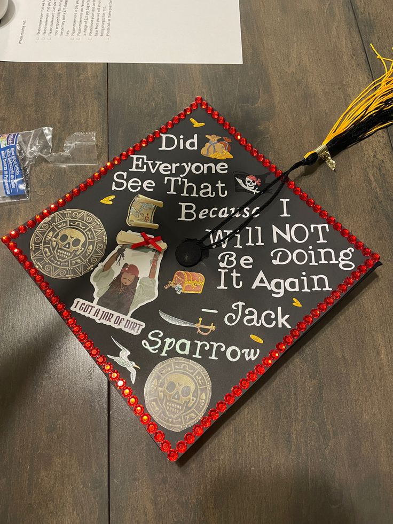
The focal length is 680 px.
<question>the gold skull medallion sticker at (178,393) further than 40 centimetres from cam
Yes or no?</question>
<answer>Yes</answer>
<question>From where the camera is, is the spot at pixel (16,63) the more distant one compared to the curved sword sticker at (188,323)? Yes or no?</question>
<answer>Yes</answer>
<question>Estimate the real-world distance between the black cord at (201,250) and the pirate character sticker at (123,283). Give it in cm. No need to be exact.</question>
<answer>8</answer>
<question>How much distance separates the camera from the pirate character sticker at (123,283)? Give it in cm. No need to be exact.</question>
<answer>62</answer>
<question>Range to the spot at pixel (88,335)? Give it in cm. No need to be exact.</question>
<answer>60</answer>
